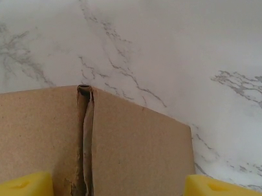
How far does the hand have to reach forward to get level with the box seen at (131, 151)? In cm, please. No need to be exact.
2 centimetres
